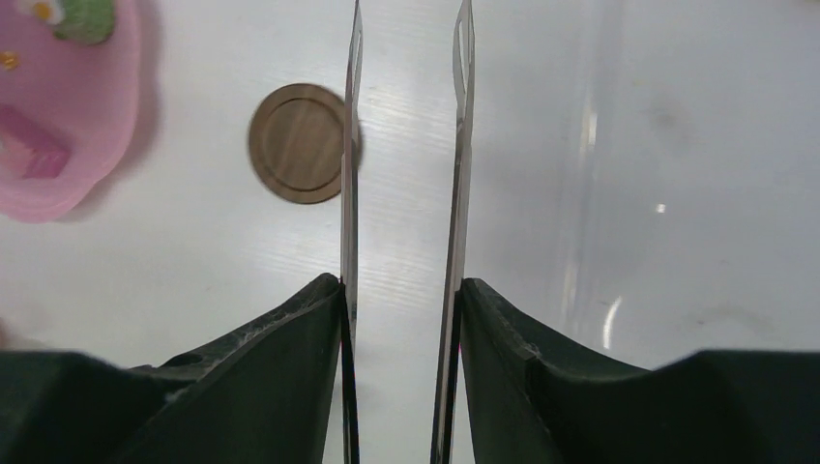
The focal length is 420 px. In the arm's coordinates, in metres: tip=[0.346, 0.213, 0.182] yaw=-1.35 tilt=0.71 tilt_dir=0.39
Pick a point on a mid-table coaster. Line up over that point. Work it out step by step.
Mid-table coaster: pixel (295, 142)
Going straight down, the gripper lands at: (435, 214)
Error right in the image ~ -0.107 m
Error up in the image ~ 0.053 m
Image right, in the arm's axes = (cos(yaw), sin(yaw)) = (cos(-1.35), sin(-1.35)) = (0.219, -0.976)
Image up, in the arm's axes = (-sin(yaw), cos(yaw)) = (0.976, 0.219)
Move = error right * image right + error up * image up = -0.107 * (0.219, -0.976) + 0.053 * (0.976, 0.219) = (0.028, 0.116) m
Target = tip + move = (0.346, 0.213) + (0.028, 0.116) = (0.374, 0.329) m
Length of the move = sqrt(0.028**2 + 0.116**2) = 0.119 m
Lined up before moving (within 0.02 m)? 0.119 >= 0.02, so no
